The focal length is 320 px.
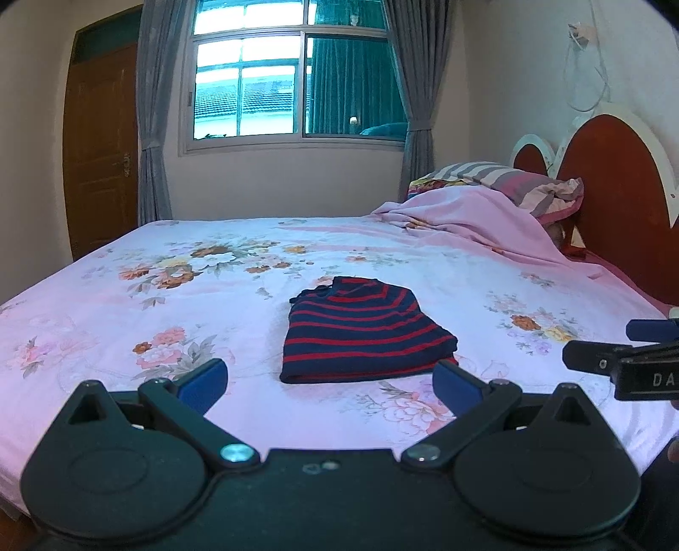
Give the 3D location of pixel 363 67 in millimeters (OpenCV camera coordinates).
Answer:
(237, -1664, 1955)

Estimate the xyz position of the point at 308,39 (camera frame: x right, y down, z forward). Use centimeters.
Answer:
(-17.0, -185.8, 181.9)

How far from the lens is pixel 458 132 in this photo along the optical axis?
2010mm

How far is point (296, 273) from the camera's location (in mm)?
725

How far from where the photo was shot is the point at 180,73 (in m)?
1.72

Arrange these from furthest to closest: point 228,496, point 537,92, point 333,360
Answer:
point 537,92, point 333,360, point 228,496

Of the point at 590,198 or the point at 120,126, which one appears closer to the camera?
the point at 590,198

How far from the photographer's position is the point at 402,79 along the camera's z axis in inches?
70.45

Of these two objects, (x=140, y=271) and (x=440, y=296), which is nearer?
(x=440, y=296)

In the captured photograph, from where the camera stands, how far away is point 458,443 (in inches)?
2.43

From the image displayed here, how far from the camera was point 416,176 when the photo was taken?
6.614ft

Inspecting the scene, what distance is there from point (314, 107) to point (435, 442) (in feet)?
7.88

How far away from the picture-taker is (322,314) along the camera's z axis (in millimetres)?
479

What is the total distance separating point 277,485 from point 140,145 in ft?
8.02

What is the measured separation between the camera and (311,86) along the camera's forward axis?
1983 millimetres

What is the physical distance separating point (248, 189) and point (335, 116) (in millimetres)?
836

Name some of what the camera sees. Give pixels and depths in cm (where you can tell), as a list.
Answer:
- red headboard (615, 204)
- floral bed sheet (149, 305): 54.8 cm
- window (293, 81)
- rumpled pink blanket (475, 221): 95.4 cm
- wooden door (102, 148): 178.2 cm

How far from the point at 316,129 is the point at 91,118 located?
6.055 feet
